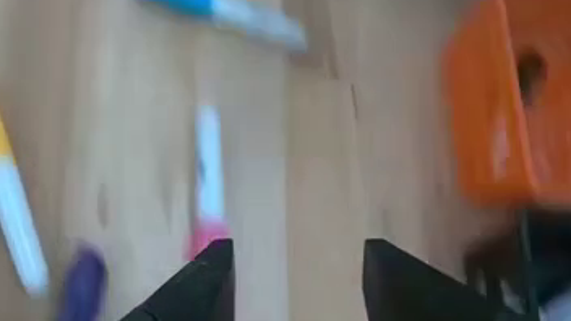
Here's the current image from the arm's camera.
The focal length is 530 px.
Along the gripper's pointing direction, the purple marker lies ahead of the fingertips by 7.6cm.
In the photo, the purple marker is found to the left of the gripper.
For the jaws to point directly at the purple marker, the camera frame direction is down.
